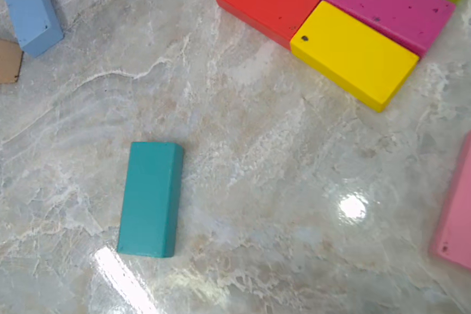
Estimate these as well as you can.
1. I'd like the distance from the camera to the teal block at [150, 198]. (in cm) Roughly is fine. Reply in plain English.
The distance from the camera to the teal block at [150, 198] is 21 cm.
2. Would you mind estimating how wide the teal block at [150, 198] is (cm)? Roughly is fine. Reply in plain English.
From the image, the width of the teal block at [150, 198] is estimated at 3 cm.
